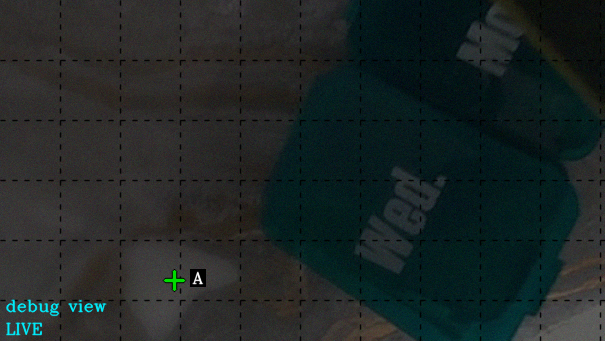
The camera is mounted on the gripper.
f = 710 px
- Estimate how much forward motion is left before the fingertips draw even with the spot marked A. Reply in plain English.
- That'd be 3.3 cm.
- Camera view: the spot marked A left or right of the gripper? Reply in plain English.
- Left, no doubt.
